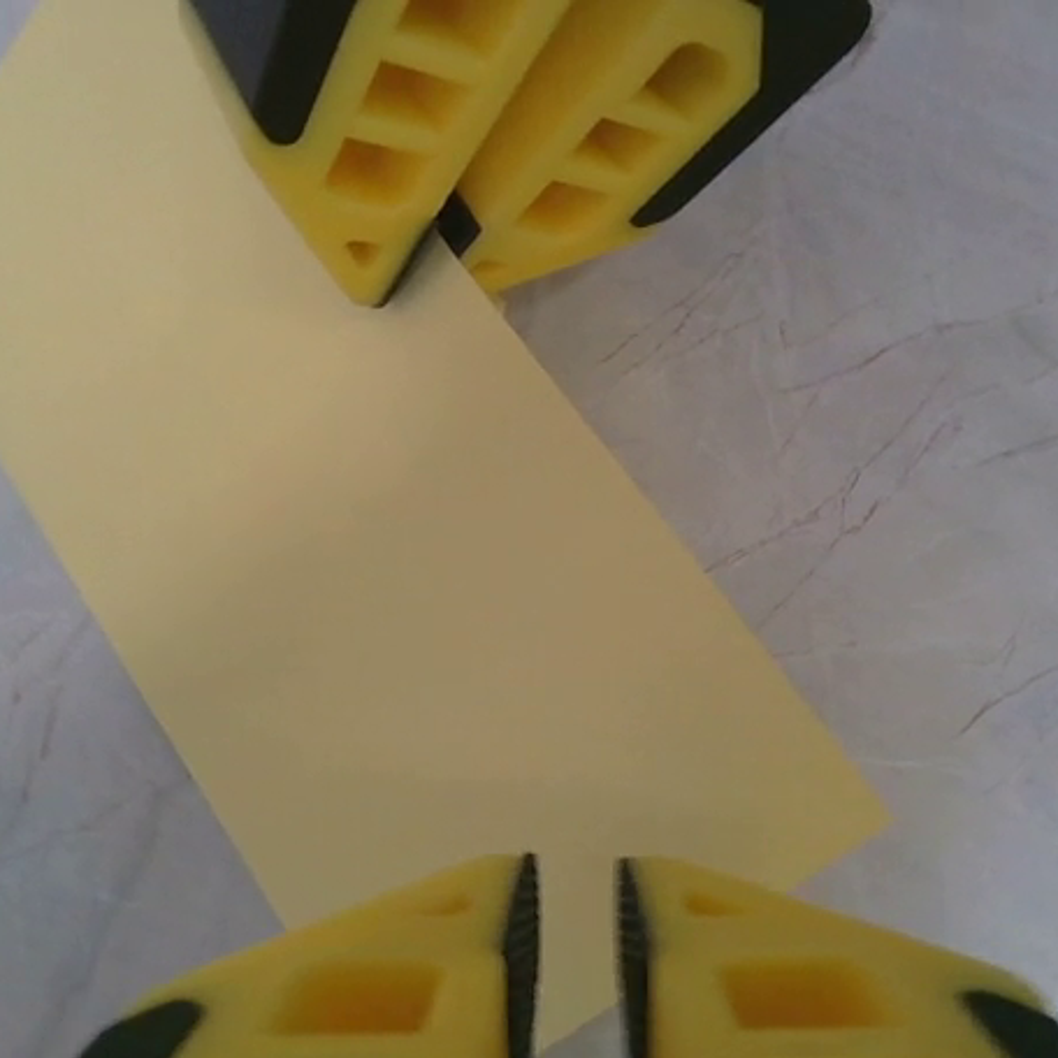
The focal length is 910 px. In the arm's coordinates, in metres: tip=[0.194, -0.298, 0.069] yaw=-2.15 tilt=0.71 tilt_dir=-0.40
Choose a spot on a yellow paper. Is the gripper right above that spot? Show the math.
Yellow paper: at (414, 632)
Going straight down, the gripper lands at: (617, 871)
Offset right in the image ≈ -0.030 m
Offset up in the image ≈ 0.034 m
Image right, in the arm's axes = (cos(yaw), sin(yaw)) = (cos(-2.15), sin(-2.15)) = (-0.547, -0.837)
Image up, in the arm's axes = (-sin(yaw), cos(yaw)) = (0.837, -0.547)
Move = offset right × image right + offset up × image up = -0.030 × (-0.547, -0.837) + 0.034 × (0.837, -0.547) = (0.045, 0.007) m
New position = tip + move = (0.194, -0.298) + (0.045, 0.007) = (0.239, -0.291) m
Length of the move = √(0.045² + 0.007²) = 0.046 m
Lined up (within 0.02 m)? 0.046 ≥ 0.02, so no
